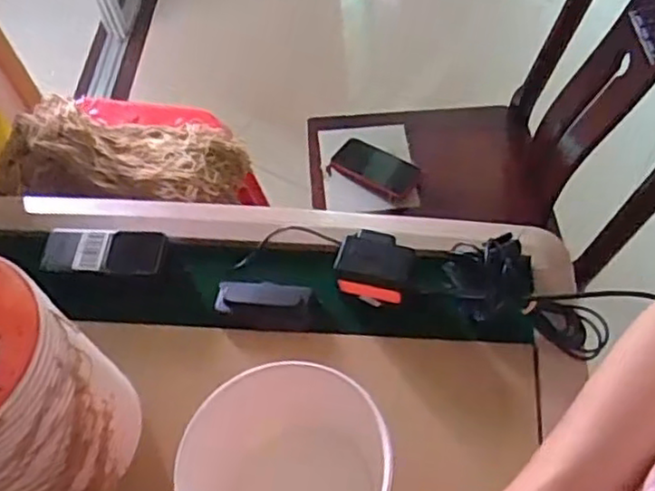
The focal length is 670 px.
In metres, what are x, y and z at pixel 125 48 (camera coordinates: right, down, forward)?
(-0.622, -0.608, 2.111)

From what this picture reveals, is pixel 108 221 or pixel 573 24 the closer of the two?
pixel 108 221

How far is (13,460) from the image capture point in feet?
1.632

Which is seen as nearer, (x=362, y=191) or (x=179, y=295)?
(x=179, y=295)

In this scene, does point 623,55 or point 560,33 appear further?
point 560,33

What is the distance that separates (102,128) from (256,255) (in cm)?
45.0

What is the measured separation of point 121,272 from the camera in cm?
73.2

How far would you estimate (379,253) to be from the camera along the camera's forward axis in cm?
69.4

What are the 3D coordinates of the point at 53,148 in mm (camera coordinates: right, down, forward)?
(-402, -144, 1014)

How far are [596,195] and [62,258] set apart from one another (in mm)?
756

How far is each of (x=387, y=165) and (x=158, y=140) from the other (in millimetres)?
411

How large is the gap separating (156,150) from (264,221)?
1.080ft

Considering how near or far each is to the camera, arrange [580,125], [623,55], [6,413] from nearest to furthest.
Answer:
[6,413]
[623,55]
[580,125]

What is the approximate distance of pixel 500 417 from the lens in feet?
2.095

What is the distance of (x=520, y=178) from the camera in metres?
1.306

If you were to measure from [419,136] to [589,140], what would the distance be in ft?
1.224

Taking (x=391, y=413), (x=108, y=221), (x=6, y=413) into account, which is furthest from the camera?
(x=108, y=221)

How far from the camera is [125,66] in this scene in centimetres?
217.4

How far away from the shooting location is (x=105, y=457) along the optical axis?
60.9cm

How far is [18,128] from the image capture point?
1.023 metres

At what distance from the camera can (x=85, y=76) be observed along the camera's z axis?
2195 mm

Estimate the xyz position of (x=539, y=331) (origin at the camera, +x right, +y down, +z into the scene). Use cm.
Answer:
(21.9, 8.8, 68.3)

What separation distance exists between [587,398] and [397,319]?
297 mm
